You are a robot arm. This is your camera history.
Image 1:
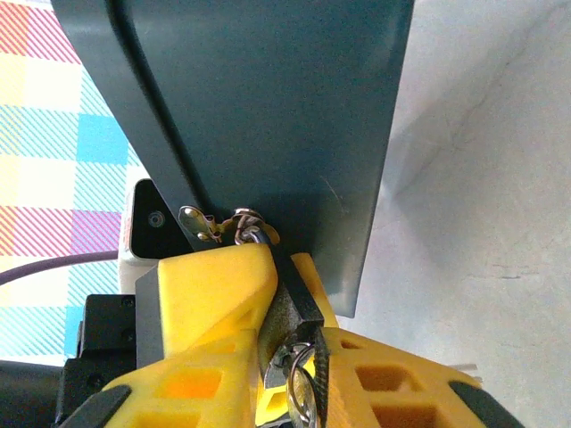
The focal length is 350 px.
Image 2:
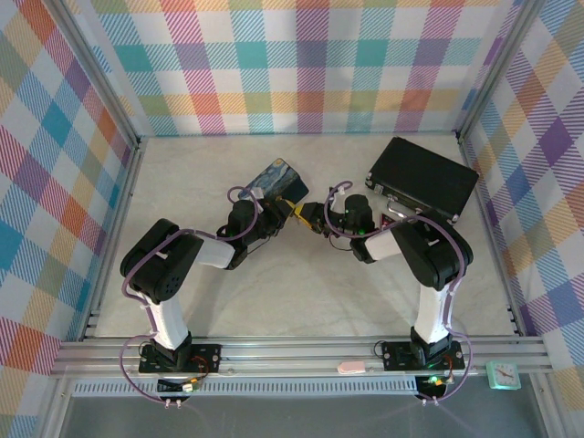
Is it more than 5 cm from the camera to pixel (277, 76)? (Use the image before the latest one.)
yes

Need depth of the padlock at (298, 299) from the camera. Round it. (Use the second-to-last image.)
9 cm from the camera.

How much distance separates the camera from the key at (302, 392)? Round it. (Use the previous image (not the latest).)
It's about 8 cm away.

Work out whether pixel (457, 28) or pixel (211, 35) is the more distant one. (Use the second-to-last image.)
Pixel (457, 28).

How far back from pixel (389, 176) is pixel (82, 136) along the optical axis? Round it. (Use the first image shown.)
About 40 cm.

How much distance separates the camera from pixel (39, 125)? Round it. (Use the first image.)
62 cm.

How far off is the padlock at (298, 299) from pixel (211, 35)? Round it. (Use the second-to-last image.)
Looks like 6 cm.

